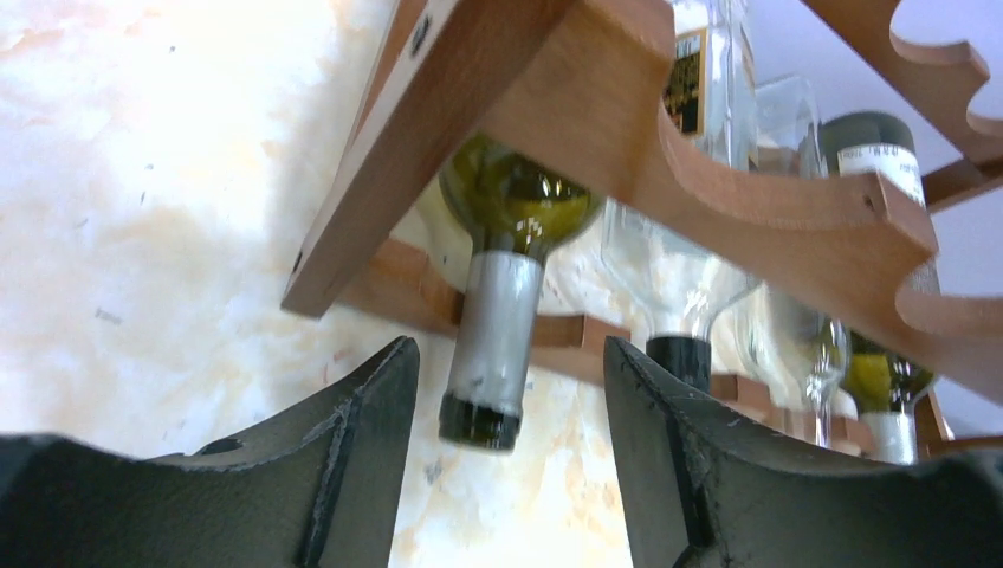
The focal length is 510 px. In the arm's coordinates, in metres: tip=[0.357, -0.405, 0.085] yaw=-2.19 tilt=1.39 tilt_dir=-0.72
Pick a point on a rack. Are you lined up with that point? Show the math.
Rack: pixel (551, 83)
Going straight down, the gripper lands at: (465, 377)
Gap right in the image ~ -0.031 m, ignoring height (the point only appears right of the landing spot because of the viewpoint)
Gap up in the image ~ 0.022 m
Image right, in the arm's axes = (cos(yaw), sin(yaw)) = (cos(-2.19), sin(-2.19)) = (-0.580, -0.814)
Image up, in the arm's axes = (-sin(yaw), cos(yaw)) = (0.814, -0.580)
Move = gap right * image right + gap up * image up = -0.031 * (-0.580, -0.814) + 0.022 * (0.814, -0.580) = (0.036, 0.012) m
Goal = tip + move = (0.357, -0.405) + (0.036, 0.012) = (0.393, -0.393) m
Distance to move = sqrt(0.036**2 + 0.012**2) = 0.038 m
Lined up (within 0.02 m)? 0.038 >= 0.02, so no
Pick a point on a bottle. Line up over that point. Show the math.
Bottle: pixel (521, 210)
Going straight down, the gripper lands at: (465, 377)
Gap right in the image ~ 0.007 m
Gap up in the image ~ 0.055 m
Image right, in the arm's axes = (cos(yaw), sin(yaw)) = (cos(-2.19), sin(-2.19)) = (-0.580, -0.814)
Image up, in the arm's axes = (-sin(yaw), cos(yaw)) = (0.814, -0.580)
Move = gap right * image right + gap up * image up = 0.007 * (-0.580, -0.814) + 0.055 * (0.814, -0.580) = (0.041, -0.038) m
Goal = tip + move = (0.357, -0.405) + (0.041, -0.038) = (0.398, -0.443) m
Distance to move = sqrt(0.041**2 + (-0.038)**2) = 0.056 m
Lined up before the move (within 0.02 m)? 0.056 >= 0.02, so no
